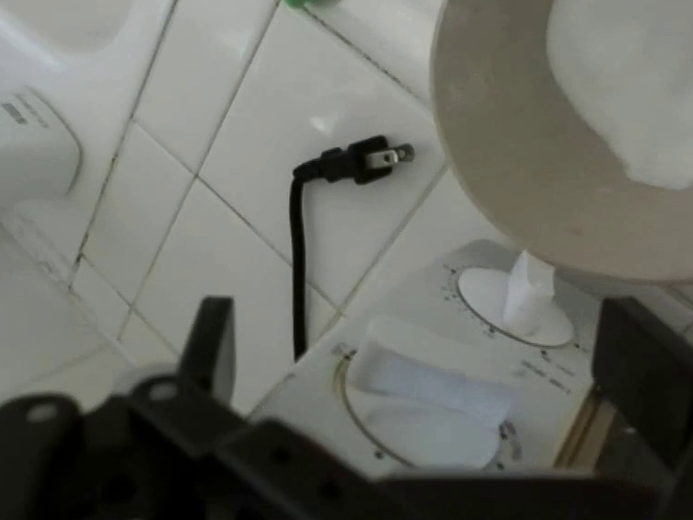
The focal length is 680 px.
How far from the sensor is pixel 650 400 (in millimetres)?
144

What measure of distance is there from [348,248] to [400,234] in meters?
0.030

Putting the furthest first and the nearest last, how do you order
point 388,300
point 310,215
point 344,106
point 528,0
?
point 310,215 → point 344,106 → point 528,0 → point 388,300

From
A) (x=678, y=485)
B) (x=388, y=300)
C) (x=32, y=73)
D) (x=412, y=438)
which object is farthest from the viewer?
(x=32, y=73)

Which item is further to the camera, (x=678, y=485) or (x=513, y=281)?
(x=513, y=281)

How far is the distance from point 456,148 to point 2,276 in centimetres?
33.9

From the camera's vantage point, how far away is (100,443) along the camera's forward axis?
108 mm

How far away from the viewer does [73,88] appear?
1.316ft

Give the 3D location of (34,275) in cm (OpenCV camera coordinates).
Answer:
(-21.5, 1.1, 45.0)

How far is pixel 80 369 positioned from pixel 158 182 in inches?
5.13

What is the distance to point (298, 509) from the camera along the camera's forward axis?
0.082 metres

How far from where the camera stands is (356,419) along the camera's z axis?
0.153 metres

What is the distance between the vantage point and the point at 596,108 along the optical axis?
24.7cm

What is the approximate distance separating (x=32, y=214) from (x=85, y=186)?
0.205 feet

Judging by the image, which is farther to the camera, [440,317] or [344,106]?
[344,106]

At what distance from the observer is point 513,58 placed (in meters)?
0.240

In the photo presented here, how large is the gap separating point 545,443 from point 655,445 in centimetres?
3.5

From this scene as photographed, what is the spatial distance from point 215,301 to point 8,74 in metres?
0.364

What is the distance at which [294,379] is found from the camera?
0.159m

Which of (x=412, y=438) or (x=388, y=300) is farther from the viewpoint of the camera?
(x=388, y=300)

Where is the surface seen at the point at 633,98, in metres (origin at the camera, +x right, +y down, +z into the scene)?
(0.098, -0.056, 0.240)

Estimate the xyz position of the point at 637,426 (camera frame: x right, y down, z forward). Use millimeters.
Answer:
(61, 35, 150)

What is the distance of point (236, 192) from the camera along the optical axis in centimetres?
35.8
